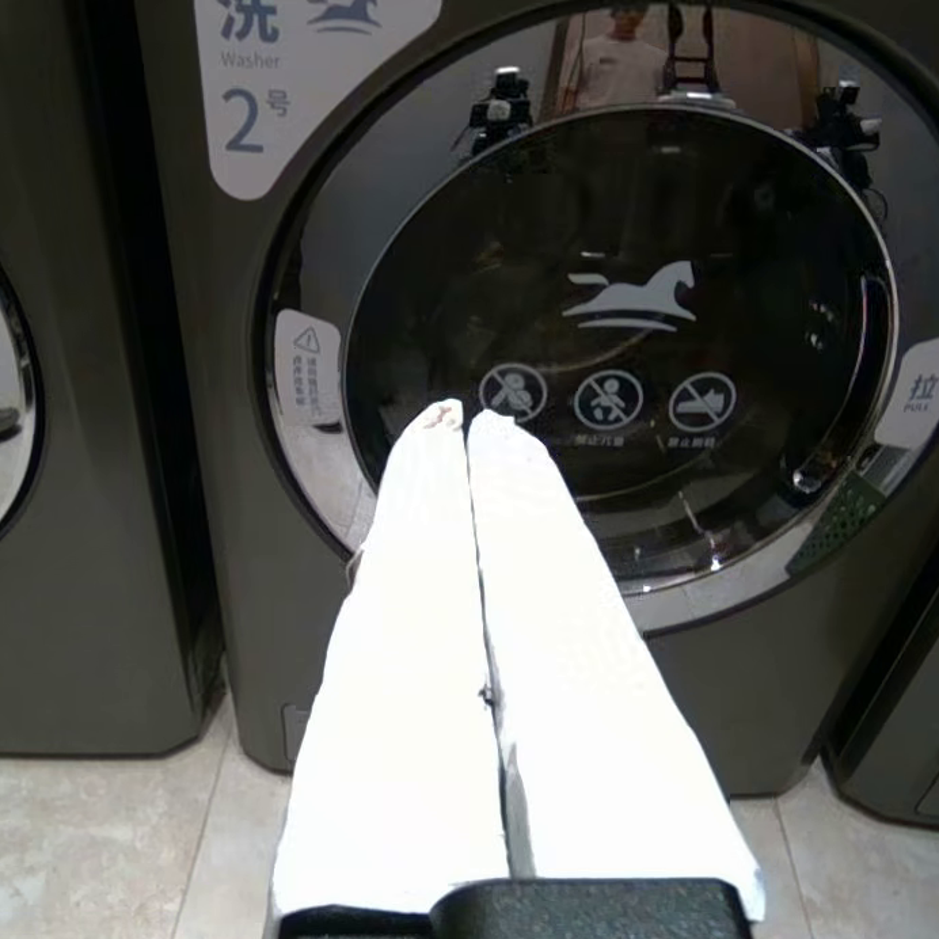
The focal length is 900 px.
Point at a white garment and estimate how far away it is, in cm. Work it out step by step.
Position in the image: (620, 63)
Edge pixels: (579, 71), (660, 78)
Size in pixels = sqrt((660 - 579)^2 + (78 - 71)^2) = 81 px
Real size ≈ 5.0 cm
Depth = focal length * real size / size in pixels = 900 * 5.0 / 81 = 55.6 cm
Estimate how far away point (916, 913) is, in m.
0.949
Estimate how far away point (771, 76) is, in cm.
54.3
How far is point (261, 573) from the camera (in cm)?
84.1
